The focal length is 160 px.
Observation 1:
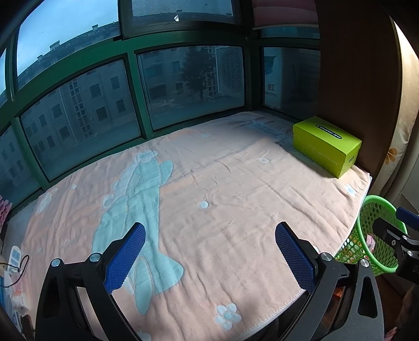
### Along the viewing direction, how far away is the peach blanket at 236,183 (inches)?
That's 15.6 in.

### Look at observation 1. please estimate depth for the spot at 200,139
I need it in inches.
Depth: 24.0 in.

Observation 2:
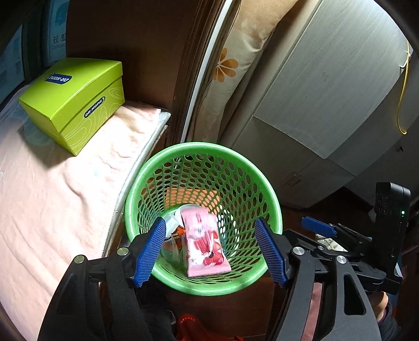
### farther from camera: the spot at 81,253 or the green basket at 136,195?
That's the green basket at 136,195.

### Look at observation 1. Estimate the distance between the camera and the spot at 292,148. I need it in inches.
Its depth is about 19.7 in.

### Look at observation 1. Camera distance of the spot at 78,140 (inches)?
It's 20.7 in away.

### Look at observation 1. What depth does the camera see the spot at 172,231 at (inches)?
12.1 in or so.

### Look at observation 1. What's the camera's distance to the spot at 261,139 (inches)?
The camera is 22.4 in from the spot at 261,139.

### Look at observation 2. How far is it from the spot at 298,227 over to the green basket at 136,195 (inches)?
roughly 41.2 in

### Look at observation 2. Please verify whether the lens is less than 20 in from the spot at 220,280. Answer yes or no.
yes

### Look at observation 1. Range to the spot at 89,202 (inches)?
Estimated at 15.5 in.

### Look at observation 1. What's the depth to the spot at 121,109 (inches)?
The spot at 121,109 sits about 22.5 in away.

